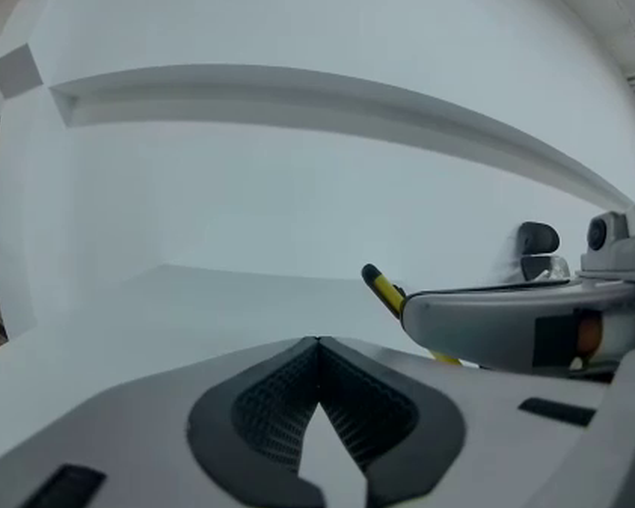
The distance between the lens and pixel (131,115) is 67.9 centimetres.
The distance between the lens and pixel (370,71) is 60.3 centimetres.
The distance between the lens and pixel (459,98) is 64.7 centimetres.
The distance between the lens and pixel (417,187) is 85.4 centimetres.
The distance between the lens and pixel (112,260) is 79.5 centimetres.
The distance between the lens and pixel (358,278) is 90.5 centimetres.
